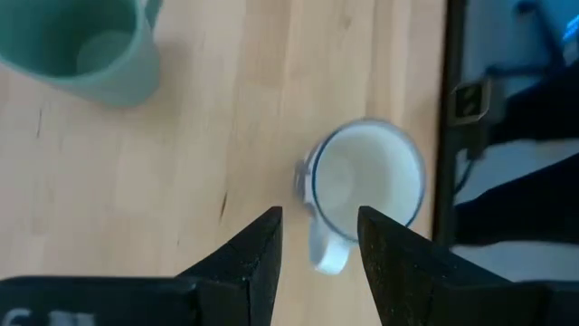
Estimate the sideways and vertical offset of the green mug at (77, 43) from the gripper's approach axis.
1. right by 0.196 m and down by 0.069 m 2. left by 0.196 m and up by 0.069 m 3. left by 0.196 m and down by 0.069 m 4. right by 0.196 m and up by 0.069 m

2.

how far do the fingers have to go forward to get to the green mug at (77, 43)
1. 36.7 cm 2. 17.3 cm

2.

